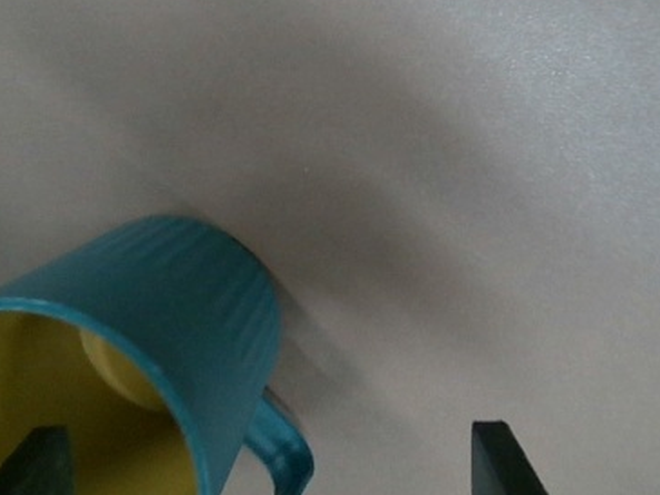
Work out how far the spot at (644, 403) is from the camera's viewpoint.

Judging by eye, the spot at (644, 403) is 22.5 cm from the camera.

Locate the cup with one point.

(187, 309)

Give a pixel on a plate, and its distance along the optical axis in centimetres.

No plate in view, so I can't say.

